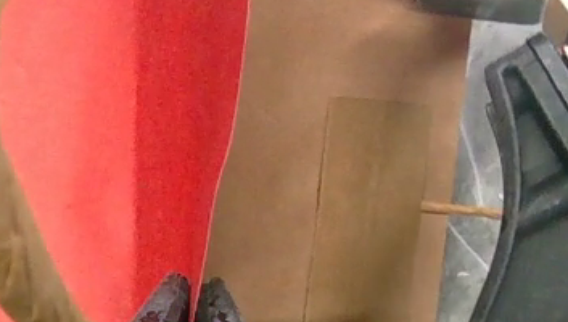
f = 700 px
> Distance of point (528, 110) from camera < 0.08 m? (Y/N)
N
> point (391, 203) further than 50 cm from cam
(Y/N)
N
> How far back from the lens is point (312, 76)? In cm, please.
~27.3 cm
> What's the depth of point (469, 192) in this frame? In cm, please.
~36.1 cm
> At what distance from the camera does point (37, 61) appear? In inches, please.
~8.8 in
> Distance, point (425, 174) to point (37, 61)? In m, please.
~0.147 m
